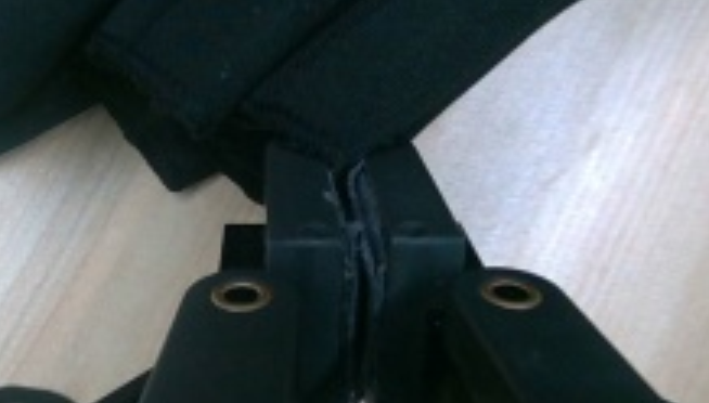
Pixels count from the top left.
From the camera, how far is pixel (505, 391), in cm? approx. 6.6 cm
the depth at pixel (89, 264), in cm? approx. 13.9 cm
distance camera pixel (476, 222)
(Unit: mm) approx. 151 mm
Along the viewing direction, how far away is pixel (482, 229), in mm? approx. 151 mm
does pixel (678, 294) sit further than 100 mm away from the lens yes
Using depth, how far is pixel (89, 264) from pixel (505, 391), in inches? approx. 3.9 in
